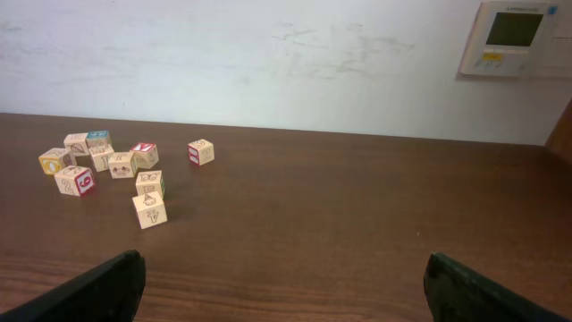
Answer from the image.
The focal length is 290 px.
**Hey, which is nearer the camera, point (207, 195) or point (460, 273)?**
point (460, 273)

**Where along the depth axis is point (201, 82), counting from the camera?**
23.3 in

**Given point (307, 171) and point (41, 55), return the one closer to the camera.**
point (307, 171)

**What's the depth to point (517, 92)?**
22.4 in

